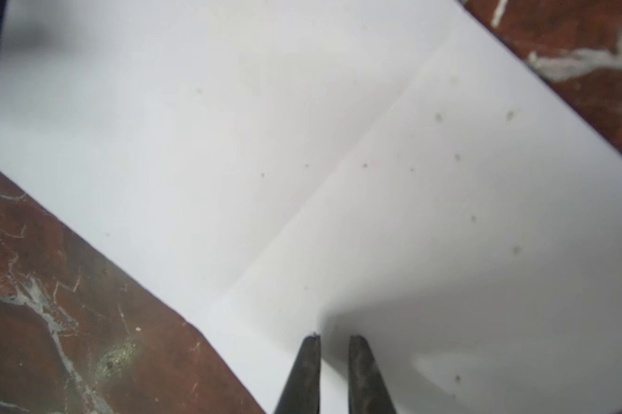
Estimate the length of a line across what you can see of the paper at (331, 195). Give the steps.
Real size ~ 12.4 cm
Edges: (201, 329), (489, 35)
Apparent size = sqrt((489 - 201)**2 + (329 - 35)**2) = 412 px
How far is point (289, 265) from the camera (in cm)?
9.6
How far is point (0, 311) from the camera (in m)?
0.159
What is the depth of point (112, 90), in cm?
10.1
